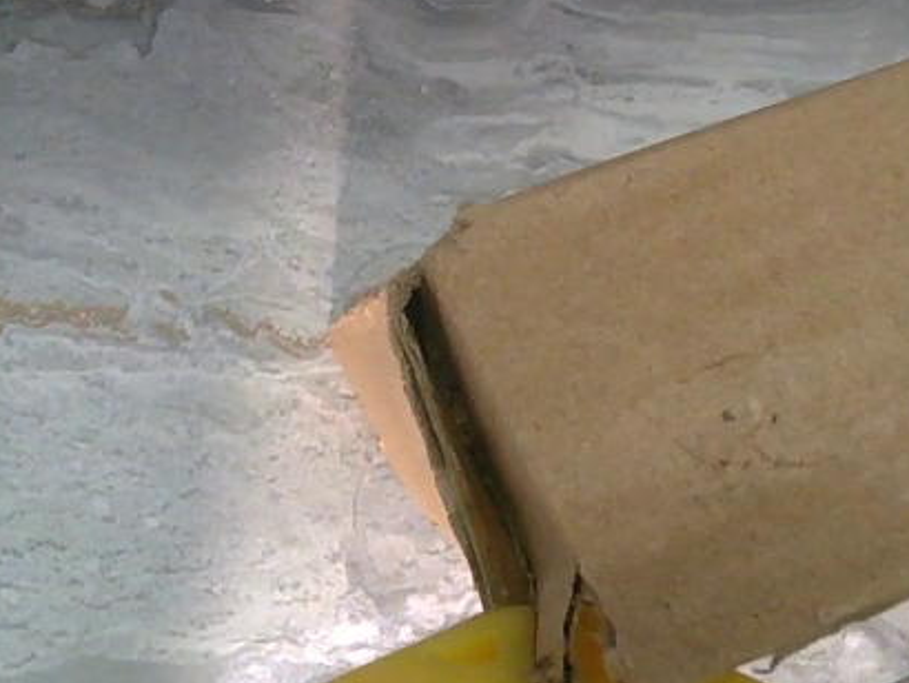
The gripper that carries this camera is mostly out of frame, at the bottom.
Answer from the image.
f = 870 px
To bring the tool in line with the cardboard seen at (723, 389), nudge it right.
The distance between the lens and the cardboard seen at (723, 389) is 8 cm.
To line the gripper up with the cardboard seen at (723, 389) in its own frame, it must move 3 cm up.
